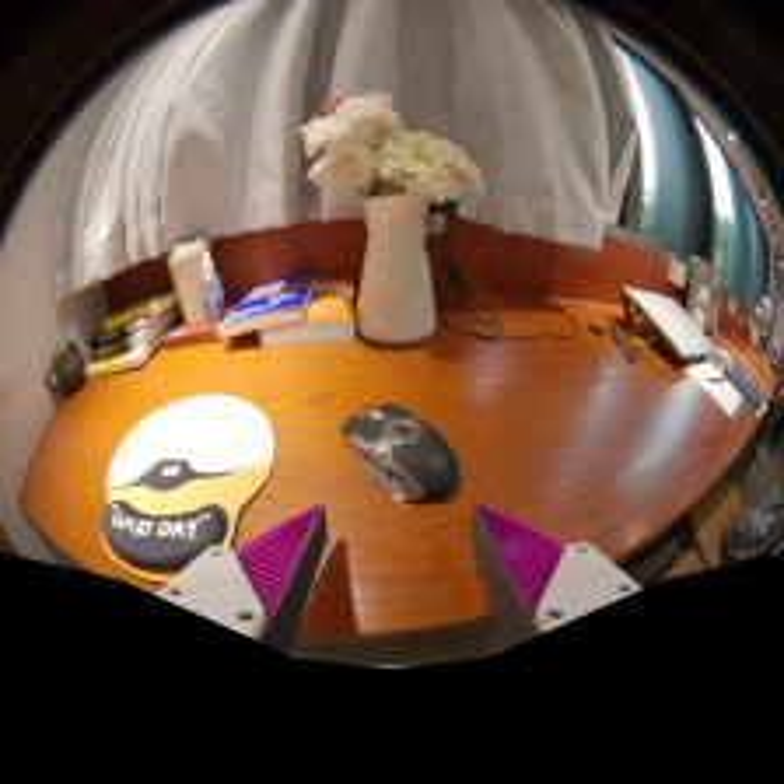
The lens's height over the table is 21.4 centimetres.
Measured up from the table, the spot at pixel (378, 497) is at 0.0 centimetres.
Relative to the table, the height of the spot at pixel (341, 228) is 15.4 centimetres.
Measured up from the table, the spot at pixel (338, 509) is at 0.0 centimetres.
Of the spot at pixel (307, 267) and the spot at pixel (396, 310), the spot at pixel (396, 310) is lower.
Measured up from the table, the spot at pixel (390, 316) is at 4.4 centimetres.
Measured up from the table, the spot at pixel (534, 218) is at 20.3 centimetres.
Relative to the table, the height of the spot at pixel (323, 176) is 25.2 centimetres.
